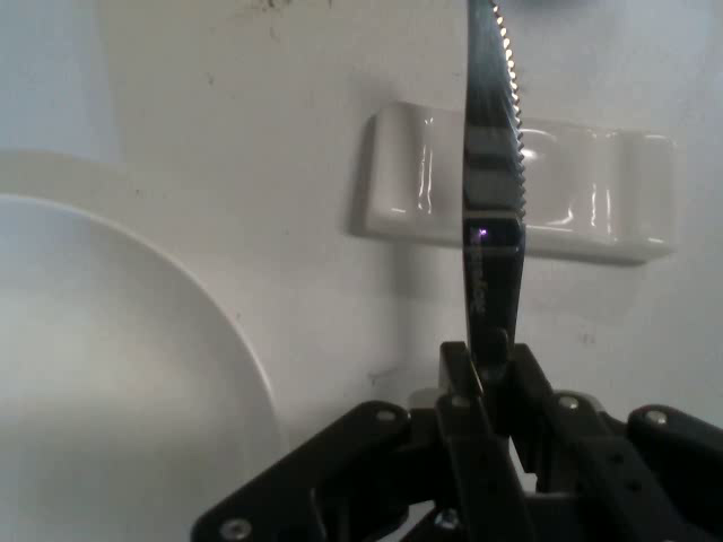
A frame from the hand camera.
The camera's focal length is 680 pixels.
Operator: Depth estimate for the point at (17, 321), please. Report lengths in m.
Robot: 0.210 meters
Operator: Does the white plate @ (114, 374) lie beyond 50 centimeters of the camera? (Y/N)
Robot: N
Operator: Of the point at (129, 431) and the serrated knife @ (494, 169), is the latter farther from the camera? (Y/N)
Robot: N
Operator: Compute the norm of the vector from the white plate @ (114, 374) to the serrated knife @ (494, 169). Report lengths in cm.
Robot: 13.1 centimeters
